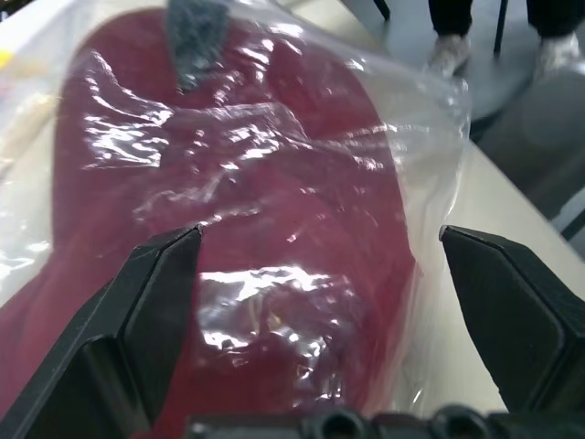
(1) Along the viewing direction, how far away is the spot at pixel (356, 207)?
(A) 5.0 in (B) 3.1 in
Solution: (A)
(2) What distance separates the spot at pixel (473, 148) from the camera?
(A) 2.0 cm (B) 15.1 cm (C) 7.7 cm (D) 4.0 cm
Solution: (B)
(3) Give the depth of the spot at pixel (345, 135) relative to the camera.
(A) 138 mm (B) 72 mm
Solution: (A)
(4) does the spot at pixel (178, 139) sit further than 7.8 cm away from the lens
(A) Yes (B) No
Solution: (A)
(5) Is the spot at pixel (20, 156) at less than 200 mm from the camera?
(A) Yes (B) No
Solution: (B)
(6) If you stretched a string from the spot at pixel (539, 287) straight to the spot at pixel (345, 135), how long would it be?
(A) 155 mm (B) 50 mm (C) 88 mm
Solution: (C)
